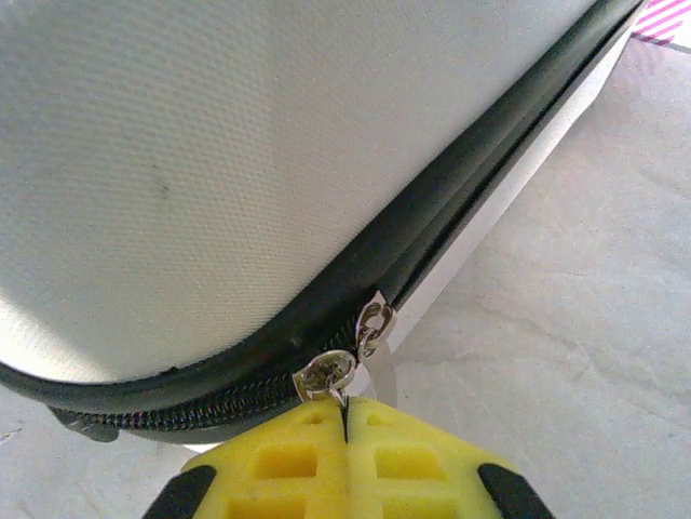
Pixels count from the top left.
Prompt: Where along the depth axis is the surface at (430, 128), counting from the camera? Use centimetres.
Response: 9.1 cm

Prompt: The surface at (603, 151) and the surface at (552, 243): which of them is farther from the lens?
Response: the surface at (603, 151)

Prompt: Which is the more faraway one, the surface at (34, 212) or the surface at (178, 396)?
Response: the surface at (178, 396)

